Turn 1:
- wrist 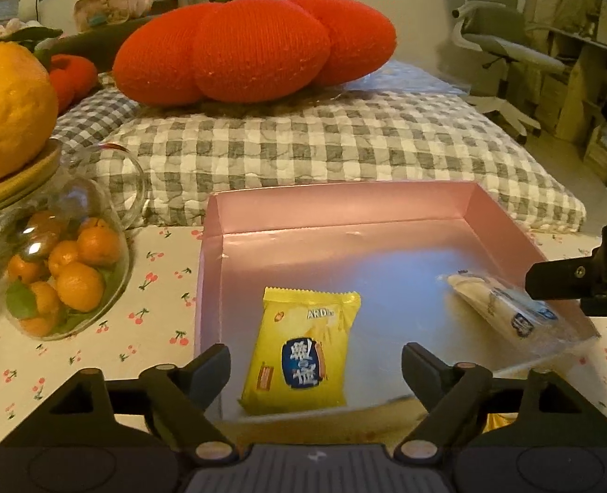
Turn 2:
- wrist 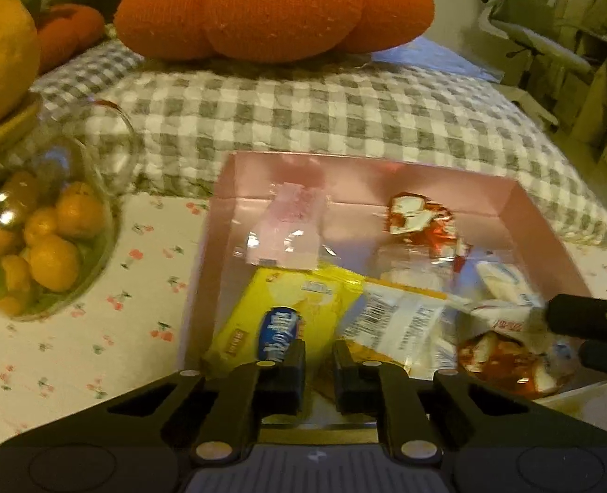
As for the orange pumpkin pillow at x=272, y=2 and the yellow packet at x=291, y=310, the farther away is the orange pumpkin pillow.
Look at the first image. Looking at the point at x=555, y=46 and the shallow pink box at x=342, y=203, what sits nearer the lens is the shallow pink box at x=342, y=203.
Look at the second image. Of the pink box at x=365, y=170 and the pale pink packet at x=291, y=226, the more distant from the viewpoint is the pink box.
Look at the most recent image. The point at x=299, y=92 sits 0.280m from the camera.
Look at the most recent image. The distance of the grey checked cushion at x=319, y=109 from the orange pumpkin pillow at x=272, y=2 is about 0.100m.
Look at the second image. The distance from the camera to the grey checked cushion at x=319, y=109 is 0.271m.
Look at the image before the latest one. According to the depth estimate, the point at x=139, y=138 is 0.313m from the camera.
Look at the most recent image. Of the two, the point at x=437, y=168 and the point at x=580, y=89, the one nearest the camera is the point at x=437, y=168.
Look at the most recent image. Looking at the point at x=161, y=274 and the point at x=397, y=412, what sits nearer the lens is the point at x=397, y=412.
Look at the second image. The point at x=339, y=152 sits 0.268m from the camera.
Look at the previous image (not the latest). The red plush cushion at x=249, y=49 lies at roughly 0.276m from the camera.
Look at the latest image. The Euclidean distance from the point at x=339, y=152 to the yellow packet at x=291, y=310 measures 0.145m.
